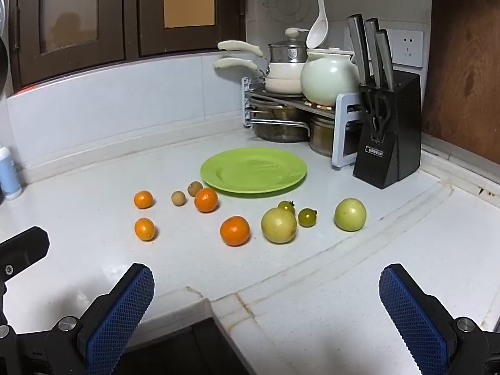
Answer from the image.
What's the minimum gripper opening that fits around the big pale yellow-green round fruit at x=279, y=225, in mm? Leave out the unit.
49

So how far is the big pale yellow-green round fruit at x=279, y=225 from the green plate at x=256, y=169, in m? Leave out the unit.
0.251

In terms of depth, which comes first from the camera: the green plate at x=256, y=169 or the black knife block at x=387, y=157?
black knife block

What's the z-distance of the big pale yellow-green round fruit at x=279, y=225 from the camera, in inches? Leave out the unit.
14.4

